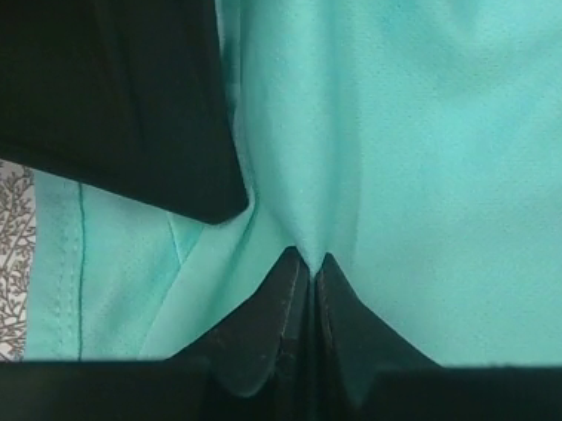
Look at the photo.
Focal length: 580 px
Ranking the spot at [111, 9] and the spot at [235, 42] by distance from the camera, which comes out farther?
The spot at [235, 42]
What's the camera's distance to the spot at [315, 261]?
Approx. 137 millimeters
How distant is the spot at [558, 79] from the spot at [315, 261]?
Approx. 94 millimeters
How far apart are the spot at [5, 328] and the spot at [341, 3] in real space, point to point?
Approx. 131 millimeters
What's the z-distance of the spot at [341, 3] from the camera?
Approx. 158 millimeters
